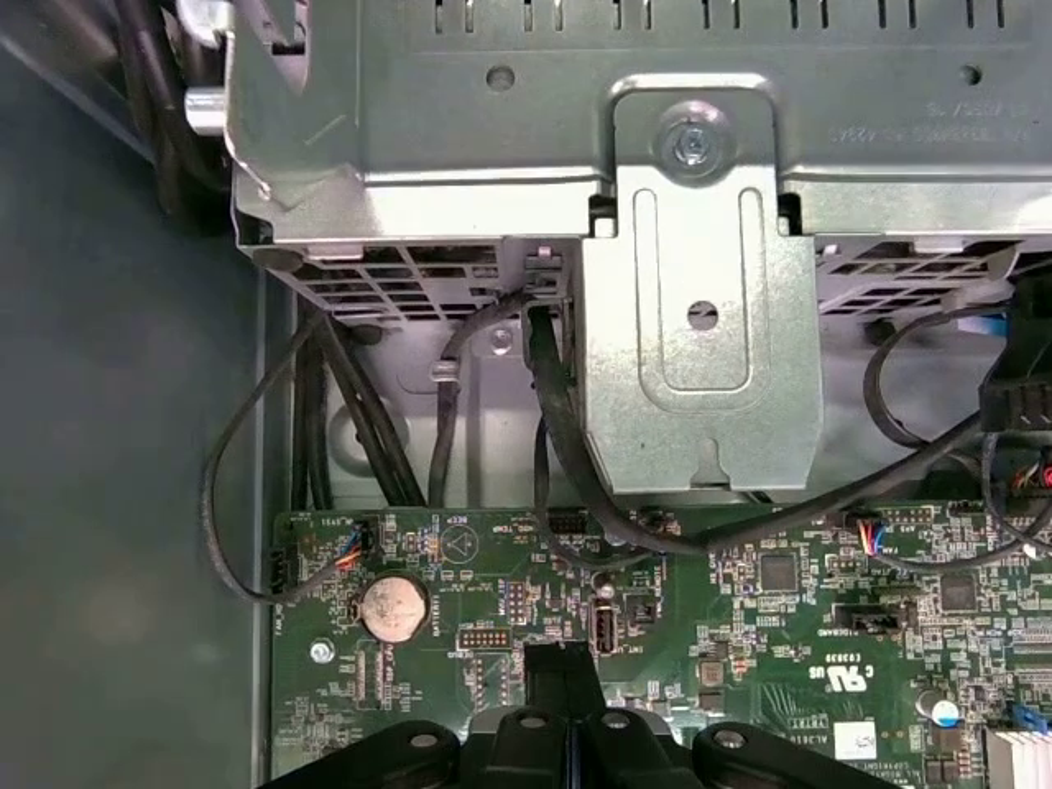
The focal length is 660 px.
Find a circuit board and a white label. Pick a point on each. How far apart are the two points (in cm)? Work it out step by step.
Circuit board: pixel (794, 636), depth ≈ 20.7 cm
White label: pixel (852, 738), depth ≈ 20.5 cm
Difference in the image plane ≈ 3.6 cm
Depth difference = 20.7 − 20.5 = 0.2 cm
Distance = √(difference in the image plane² + depth difference²) = √(3.6² + 0.2²) = 3.6 cm
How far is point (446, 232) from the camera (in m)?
0.137
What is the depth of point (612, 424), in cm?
13.1
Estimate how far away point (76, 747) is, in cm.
12.2
